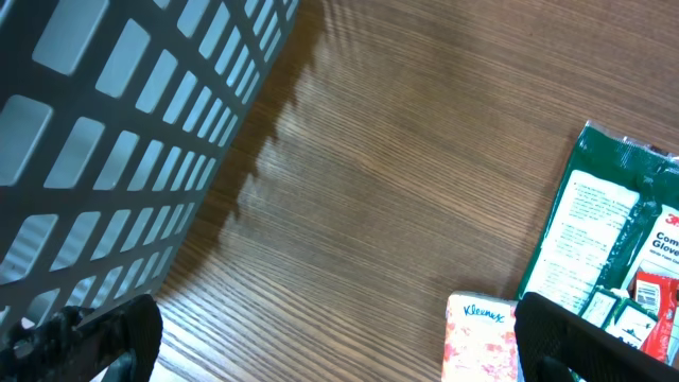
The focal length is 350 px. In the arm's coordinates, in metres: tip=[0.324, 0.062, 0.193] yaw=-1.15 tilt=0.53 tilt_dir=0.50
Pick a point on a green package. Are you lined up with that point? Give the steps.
Green package: pixel (605, 212)
Spot straight below the gripper: (350, 248)
Error right in the picture ≈ 0.209 m
Error up in the picture ≈ 0.033 m
Picture right, in the arm's axes = (cos(yaw), sin(yaw)) = (cos(-1.15), sin(-1.15)) = (0.408, -0.913)
Picture up, in the arm's axes = (-sin(yaw), cos(yaw)) = (0.913, 0.408)
Move = error right × picture right + error up × picture up = 0.209 × (0.408, -0.913) + 0.033 × (0.913, 0.408) = (0.115, -0.177) m
Goal = tip + move = (0.324, 0.062) + (0.115, -0.177) = (0.439, -0.115) m
Distance to move = √(0.115² + (-0.177)²) = 0.211 m
Lined up (within 0.02 m)? 0.211 ≥ 0.02, so no
